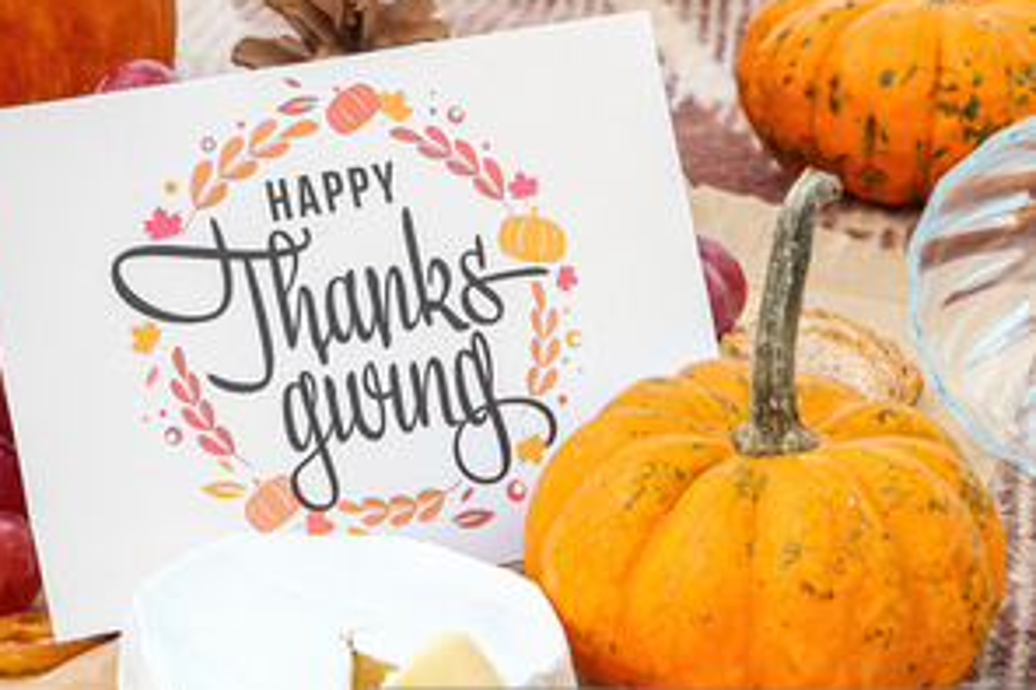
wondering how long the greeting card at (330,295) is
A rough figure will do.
18 centimeters
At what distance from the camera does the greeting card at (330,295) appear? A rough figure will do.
96 centimeters
